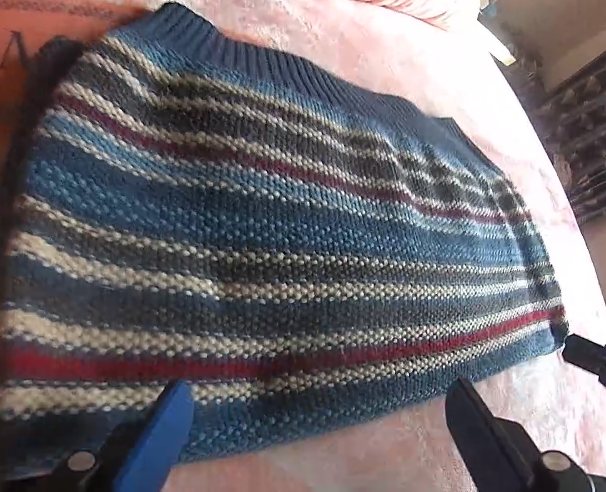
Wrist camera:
What is the distance between pixel [588, 282] and pixel [117, 402], measured point to point? Answer in cm. Leave out the unit.
Answer:
86
How far does the camera sit from pixel [588, 282]? Answer in cm. Leave out the unit.
Answer:
65
Tell me the distance from the viewpoint to pixel [233, 124]. Answer in cm. Leave out the unit.
Answer:
20
Verify: pixel [118, 379] has smaller depth from the camera than pixel [516, 126]. Return a boolean.
Answer:
True
Straight-line distance, pixel [118, 379] to pixel [406, 317]? Answer in cm. Leave out the unit.
Answer:
17
Out of pixel [222, 268] and pixel [406, 317], which one is the farther away?
Answer:
pixel [406, 317]
